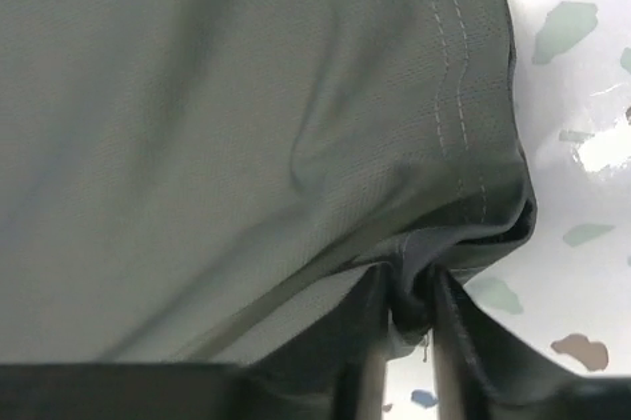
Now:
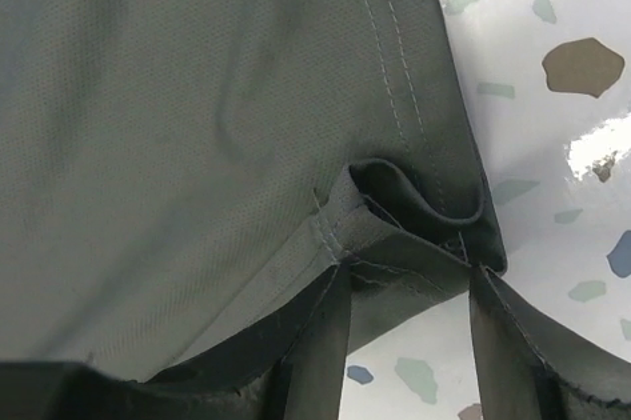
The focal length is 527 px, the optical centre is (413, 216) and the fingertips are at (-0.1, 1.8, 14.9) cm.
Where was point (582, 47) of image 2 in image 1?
out of view
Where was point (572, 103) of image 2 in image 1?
out of view
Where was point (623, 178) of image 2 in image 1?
out of view
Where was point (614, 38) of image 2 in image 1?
out of view
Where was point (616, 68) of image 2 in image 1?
out of view
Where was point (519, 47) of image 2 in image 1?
[603, 97]
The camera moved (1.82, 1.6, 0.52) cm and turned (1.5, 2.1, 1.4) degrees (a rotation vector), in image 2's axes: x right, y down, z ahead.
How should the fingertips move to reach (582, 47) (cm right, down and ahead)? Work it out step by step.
Match in image 1: out of view, so can't triangulate
Depth ≈ 14.2 cm
Right of the camera = (x − centre x) × depth ÷ focal length = (582 − 413) × 14.2 ÷ 527 = 4.6 cm
Down from the camera = (y − centre y) × depth ÷ focal length = (47 − 216) × 14.2 ÷ 527 = -4.6 cm
Offset = (right, down, depth) − fingertips = (4.6, -4.6, 14.2) − (-0.1, 1.8, 14.9) = (4.7, -6.4, -0.7) cm
Is that point where the fingertips would close? no
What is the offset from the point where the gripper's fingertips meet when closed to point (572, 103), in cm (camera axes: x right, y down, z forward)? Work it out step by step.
Match in image 1: out of view, so can't triangulate
Depth ≈ 14.7 cm
Right of the camera = (x − centre x) × depth ÷ focal length = (572 − 413) × 14.7 ÷ 527 = 4.4 cm
Down from the camera = (y − centre y) × depth ÷ focal length = (103 − 216) × 14.7 ÷ 527 = -3.2 cm
Offset = (right, down, depth) − fingertips = (4.4, -3.2, 14.7) − (-0.1, 1.8, 14.9) = (4.5, -5.0, -0.2) cm
Is that point where the fingertips would close? no
